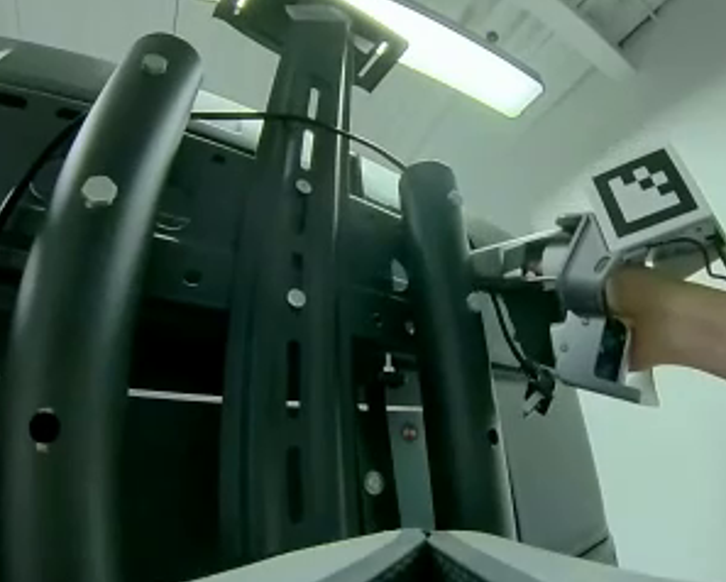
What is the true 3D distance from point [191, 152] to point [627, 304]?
0.284 m

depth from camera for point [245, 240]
0.220 m

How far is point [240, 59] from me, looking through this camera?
1.485 m

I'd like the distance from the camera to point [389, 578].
0.073 m

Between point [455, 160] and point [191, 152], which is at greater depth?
point [455, 160]

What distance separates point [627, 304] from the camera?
0.188 m

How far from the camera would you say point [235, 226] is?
0.224 m

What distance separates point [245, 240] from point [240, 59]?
1.655 m

